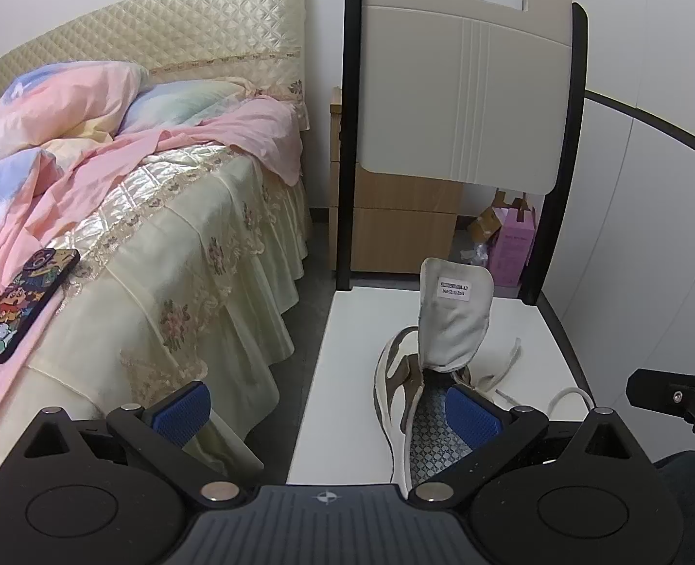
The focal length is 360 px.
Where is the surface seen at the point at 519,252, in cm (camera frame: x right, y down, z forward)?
(60.5, -11.1, 117.5)

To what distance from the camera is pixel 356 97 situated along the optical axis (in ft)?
1.409

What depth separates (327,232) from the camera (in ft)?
4.884

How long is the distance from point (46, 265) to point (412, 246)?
40.32 inches

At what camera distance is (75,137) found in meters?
0.655

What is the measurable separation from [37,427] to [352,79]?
1.541 ft

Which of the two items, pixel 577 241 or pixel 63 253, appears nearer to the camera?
pixel 63 253

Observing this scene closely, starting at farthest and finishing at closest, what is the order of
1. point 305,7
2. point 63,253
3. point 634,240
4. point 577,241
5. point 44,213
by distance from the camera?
point 305,7 > point 577,241 > point 634,240 > point 44,213 > point 63,253

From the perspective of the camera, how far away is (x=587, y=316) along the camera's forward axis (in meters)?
0.847

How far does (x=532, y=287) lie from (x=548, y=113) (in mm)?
278

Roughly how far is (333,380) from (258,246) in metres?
0.325

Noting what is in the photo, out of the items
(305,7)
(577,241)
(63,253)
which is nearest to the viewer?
(63,253)

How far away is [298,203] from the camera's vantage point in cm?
112.2

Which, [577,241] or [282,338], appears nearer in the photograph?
[282,338]

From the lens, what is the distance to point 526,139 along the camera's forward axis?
0.436m

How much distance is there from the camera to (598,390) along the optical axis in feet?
2.483

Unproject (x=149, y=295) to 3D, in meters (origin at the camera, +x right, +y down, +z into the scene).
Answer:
(-0.199, 0.012, 0.330)

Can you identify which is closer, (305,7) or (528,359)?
(528,359)

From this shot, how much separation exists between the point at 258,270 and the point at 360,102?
1.113 feet

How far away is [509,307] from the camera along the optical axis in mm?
544

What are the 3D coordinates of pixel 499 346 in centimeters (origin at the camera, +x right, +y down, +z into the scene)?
(21.3, 8.7, 47.2)

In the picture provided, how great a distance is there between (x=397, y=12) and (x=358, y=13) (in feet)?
0.161

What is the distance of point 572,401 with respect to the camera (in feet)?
1.277
